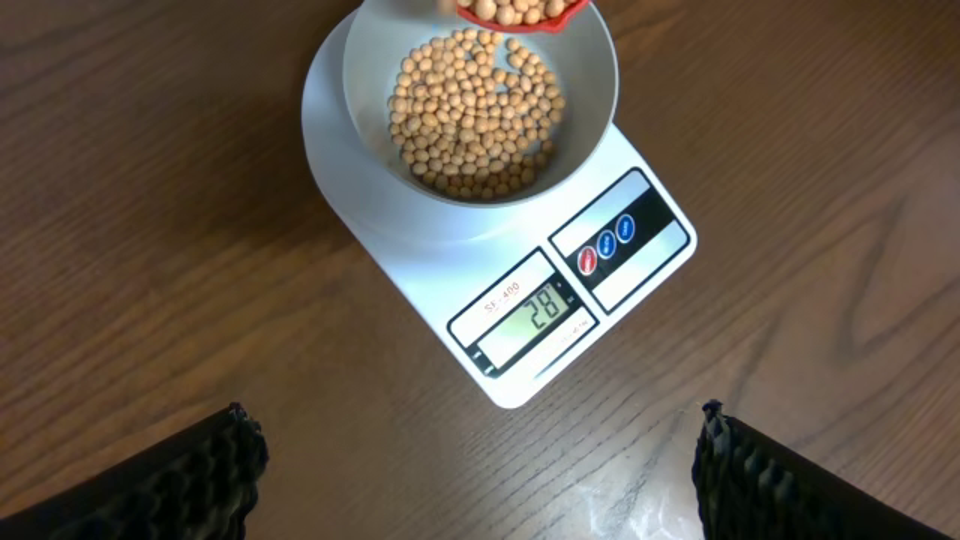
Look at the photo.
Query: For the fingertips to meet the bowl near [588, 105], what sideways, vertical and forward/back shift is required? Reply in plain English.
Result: 5.0 cm right, 4.1 cm up and 17.1 cm forward in the gripper frame.
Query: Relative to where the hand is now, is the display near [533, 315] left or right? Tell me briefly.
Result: Easy: right.
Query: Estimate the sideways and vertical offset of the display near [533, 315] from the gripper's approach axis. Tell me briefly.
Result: Move 2.7 cm right and 6.6 cm down.
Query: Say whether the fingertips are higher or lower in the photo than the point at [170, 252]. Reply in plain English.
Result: In the photo, the fingertips appear lower than the point at [170, 252].
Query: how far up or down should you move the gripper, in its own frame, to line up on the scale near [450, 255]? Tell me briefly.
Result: Go 3.3 cm down.
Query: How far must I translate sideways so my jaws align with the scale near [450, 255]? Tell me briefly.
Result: Something like 1.7 cm left.
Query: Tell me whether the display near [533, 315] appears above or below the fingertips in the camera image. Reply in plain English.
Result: In the camera image, the display near [533, 315] is above the fingertips.
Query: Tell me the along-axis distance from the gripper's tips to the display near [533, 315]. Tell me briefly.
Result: Around 15.7 cm forward.
